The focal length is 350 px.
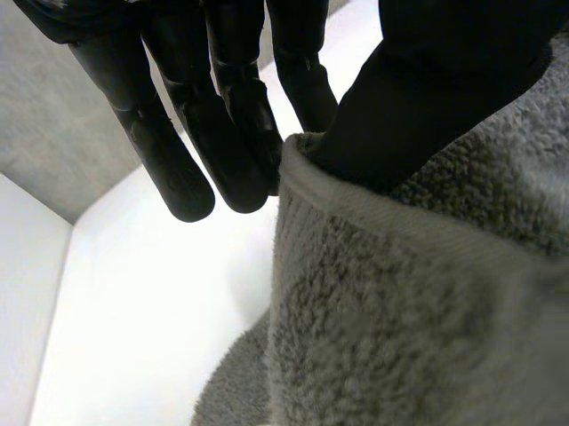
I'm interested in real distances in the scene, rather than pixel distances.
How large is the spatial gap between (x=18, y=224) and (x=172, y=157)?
0.547m

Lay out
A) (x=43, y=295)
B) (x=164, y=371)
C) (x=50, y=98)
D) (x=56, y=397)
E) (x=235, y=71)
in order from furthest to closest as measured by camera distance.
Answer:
(x=50, y=98), (x=43, y=295), (x=56, y=397), (x=164, y=371), (x=235, y=71)

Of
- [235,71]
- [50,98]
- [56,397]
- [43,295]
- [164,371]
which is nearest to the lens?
[235,71]

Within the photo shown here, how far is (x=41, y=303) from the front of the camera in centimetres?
44.6

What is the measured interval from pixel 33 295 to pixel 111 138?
304 millimetres

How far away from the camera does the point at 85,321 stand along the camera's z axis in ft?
1.261

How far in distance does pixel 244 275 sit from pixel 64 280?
353 mm

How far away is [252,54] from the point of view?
0.134m

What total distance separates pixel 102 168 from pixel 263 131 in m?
0.613

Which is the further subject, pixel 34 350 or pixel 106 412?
pixel 34 350

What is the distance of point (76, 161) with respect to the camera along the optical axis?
62.3cm

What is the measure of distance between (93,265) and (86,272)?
0.012 meters

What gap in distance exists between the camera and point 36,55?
1.757ft

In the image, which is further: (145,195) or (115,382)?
(145,195)

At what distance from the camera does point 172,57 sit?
0.112 meters

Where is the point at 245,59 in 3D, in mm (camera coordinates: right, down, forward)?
(-15, -60, 133)

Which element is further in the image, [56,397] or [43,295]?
[43,295]

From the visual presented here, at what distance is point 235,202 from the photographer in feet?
0.423

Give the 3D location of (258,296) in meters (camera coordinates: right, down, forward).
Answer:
(-0.021, 0.062, 0.267)

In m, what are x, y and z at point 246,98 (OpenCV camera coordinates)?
(-0.015, -0.045, 0.135)

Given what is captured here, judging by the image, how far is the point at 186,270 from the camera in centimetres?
34.3

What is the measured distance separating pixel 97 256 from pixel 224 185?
43.7 centimetres

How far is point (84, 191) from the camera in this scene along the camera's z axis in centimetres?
65.1
